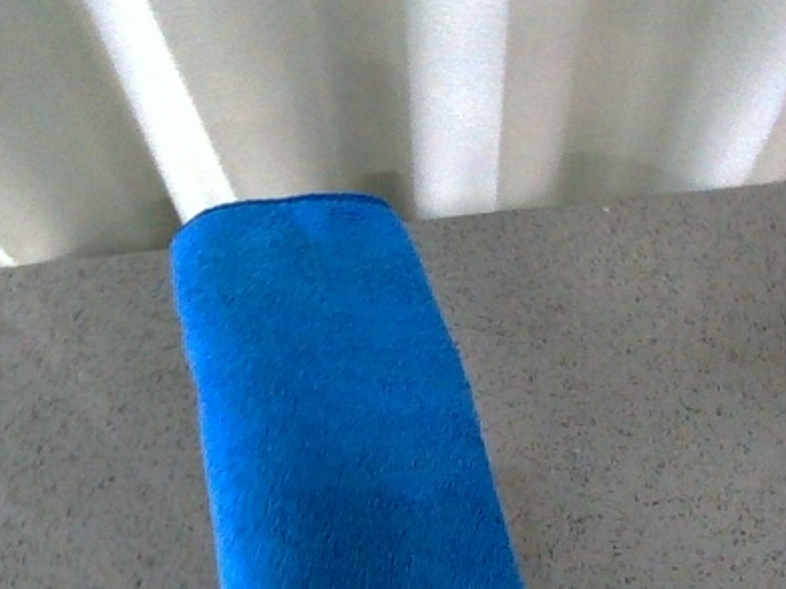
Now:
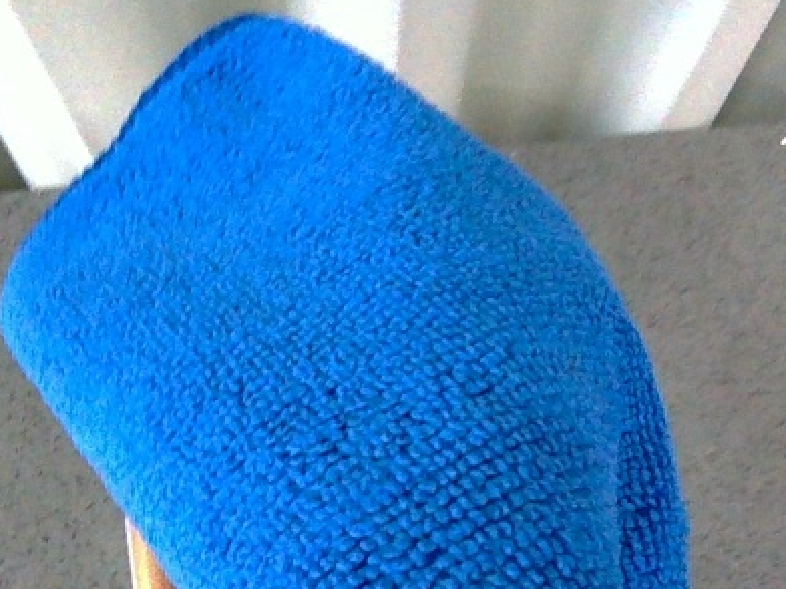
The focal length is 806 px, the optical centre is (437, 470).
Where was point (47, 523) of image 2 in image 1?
[193, 516]
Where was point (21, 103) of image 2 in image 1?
[192, 175]
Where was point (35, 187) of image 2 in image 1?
hidden
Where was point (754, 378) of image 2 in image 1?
out of view
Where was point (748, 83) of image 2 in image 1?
out of view
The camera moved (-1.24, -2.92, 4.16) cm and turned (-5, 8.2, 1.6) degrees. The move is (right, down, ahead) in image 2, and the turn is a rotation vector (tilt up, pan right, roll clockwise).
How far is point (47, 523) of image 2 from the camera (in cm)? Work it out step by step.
Match in image 1: (193, 516)
Lens distortion: small
Without the rotation = (193, 516) rotated by (5, -8.2, -1.6) degrees = (61, 455)
Shift in y = 455 - 523 = -68 px
Pixels from centre = 455 - 470 = -15 px
Depth = (focal length × move down - pixels from centre × move ahead) / shift = (806 × (-2.92) - (-15) × 4.16) / (-68) = (-2353.52 - (-62.4)) / (-68) = -2291.12 / (-68) = 33.7 cm
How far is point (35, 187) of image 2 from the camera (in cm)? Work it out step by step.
Match in image 1: hidden, so can't triangulate
Depth by eye ≈ 39.2 cm
